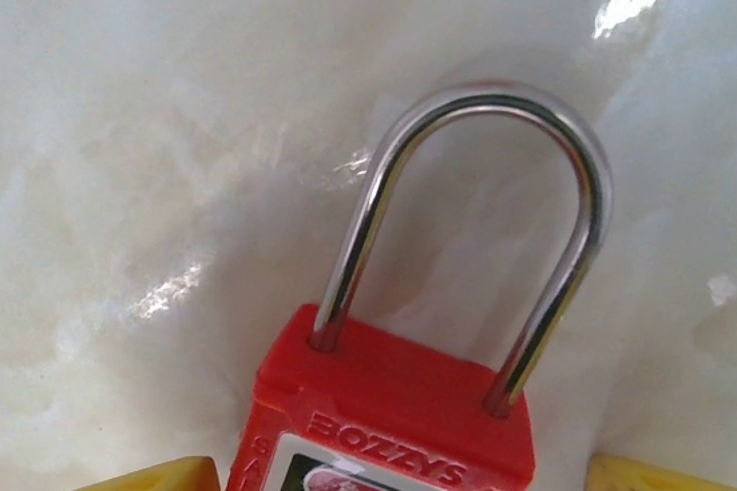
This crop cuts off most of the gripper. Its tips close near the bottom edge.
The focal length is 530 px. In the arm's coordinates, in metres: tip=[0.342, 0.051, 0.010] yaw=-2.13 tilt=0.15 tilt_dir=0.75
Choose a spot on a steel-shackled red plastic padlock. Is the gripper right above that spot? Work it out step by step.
Steel-shackled red plastic padlock: pixel (385, 472)
Going straight down, the gripper lands at: (402, 482)
Gap right in the picture ≈ 0.000 m
Gap up in the picture ≈ 0.017 m
Picture right, in the arm's axes = (cos(yaw), sin(yaw)) = (cos(-2.13), sin(-2.13)) = (-0.531, -0.848)
Picture up, in the arm's axes = (-sin(yaw), cos(yaw)) = (0.848, -0.531)
Move = gap right × picture right + gap up × picture up = 0.000 × (-0.531, -0.848) + 0.017 × (0.848, -0.531) = (0.014, -0.009) m
New position = tip + move = (0.342, 0.051) + (0.014, -0.009) = (0.356, 0.042) m
Length of the move = √(0.014² + (-0.009)²) = 0.017 m
Lined up (within 0.02 m)? 0.017 < 0.02, so yes
